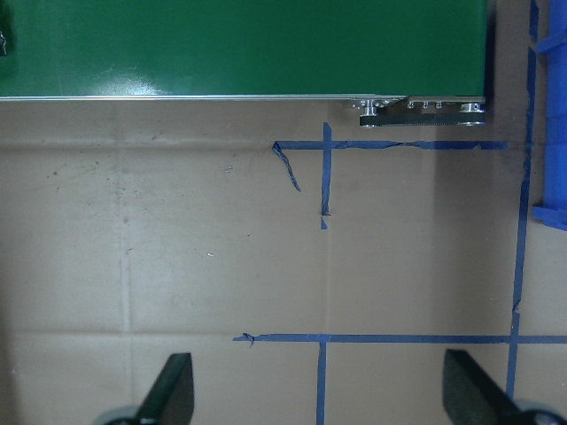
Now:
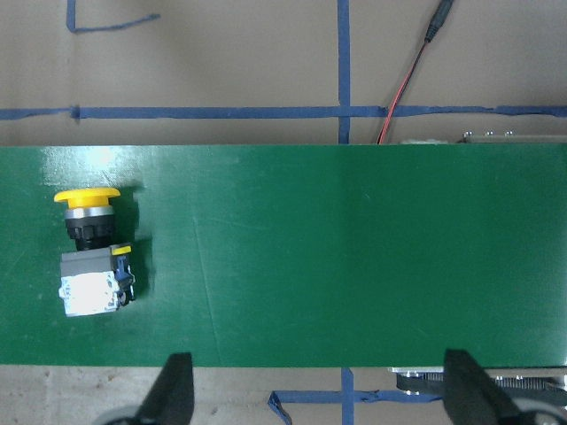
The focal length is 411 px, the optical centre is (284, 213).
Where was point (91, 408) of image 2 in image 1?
[149, 154]
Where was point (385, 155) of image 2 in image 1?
out of view
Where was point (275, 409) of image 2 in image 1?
[278, 153]
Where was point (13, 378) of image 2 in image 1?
[92, 134]
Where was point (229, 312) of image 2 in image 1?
[246, 60]
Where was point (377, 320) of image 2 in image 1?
[345, 64]
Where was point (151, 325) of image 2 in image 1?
[193, 68]
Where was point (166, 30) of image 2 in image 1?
out of view
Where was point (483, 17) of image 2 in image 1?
out of view
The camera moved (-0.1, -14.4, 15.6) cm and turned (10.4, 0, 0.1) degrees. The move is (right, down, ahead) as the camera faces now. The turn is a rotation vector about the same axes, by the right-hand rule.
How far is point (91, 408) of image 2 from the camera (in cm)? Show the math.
In image 1: (149, 154)
Lens distortion: small
With the camera's turn undone = (149, 154) rotated by (-10.4, 0, -0.1) degrees = (150, 229)
Shift in y = 229 - 408 = -179 px
Pixels from centre = 229 - 213 = 16 px
Depth = (focal length * move down - pixels from centre * move ahead) / shift = (411 * (-14.4) - 16 * 15.6) / (-179) = (-5918.4 - 249.6) / (-179) = -6168 / (-179) = 34.5 cm
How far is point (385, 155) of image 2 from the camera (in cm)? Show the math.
In image 1: out of view, so can't triangulate
Depth ≈ 28.3 cm
